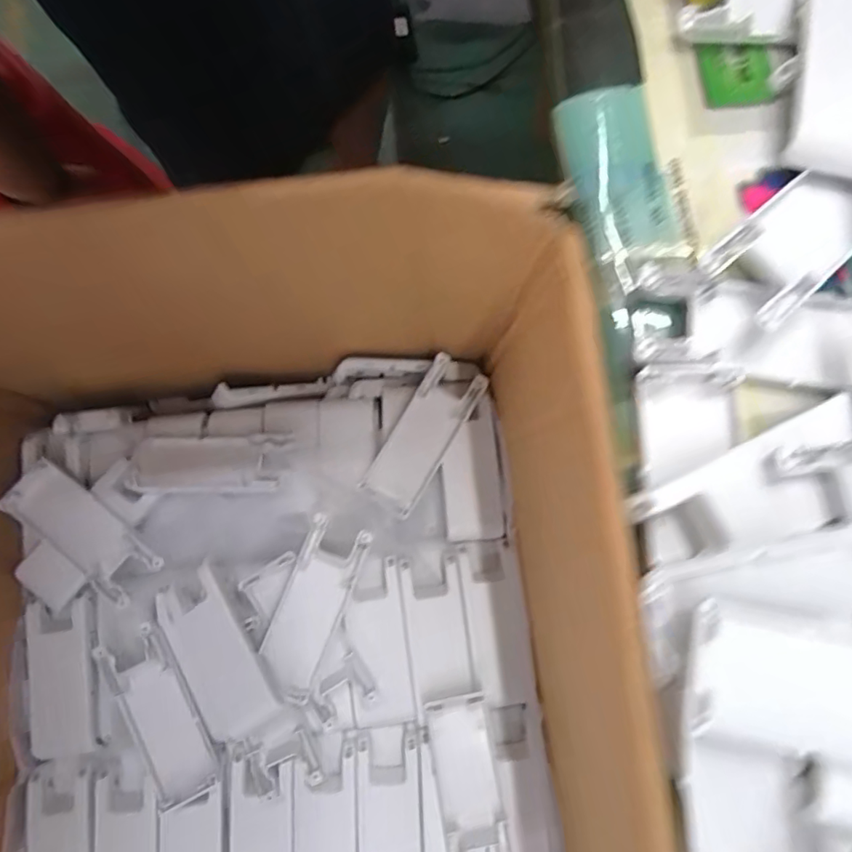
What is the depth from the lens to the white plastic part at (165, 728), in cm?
32.7
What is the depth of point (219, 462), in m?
0.35
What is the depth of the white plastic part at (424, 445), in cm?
35.4
